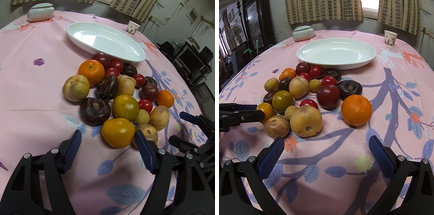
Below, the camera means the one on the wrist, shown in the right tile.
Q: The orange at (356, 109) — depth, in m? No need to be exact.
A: 0.13 metres or so.
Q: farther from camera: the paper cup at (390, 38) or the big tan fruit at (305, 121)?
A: The paper cup is further away.
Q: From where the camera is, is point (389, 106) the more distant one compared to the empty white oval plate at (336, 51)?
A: No.
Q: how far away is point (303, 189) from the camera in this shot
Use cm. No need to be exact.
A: Roughly 9 centimetres from the viewpoint.
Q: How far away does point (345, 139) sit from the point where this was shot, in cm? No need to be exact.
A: 14 centimetres or so.
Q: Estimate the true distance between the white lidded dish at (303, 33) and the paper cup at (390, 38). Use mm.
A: Approximately 475 millimetres.
